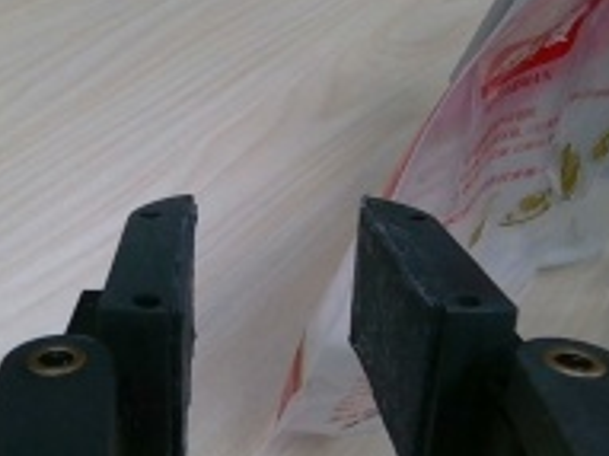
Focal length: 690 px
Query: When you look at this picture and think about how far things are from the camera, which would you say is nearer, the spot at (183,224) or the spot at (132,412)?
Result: spot at (132,412)
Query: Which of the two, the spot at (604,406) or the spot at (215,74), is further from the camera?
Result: spot at (215,74)
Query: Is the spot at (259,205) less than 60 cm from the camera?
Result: Yes.
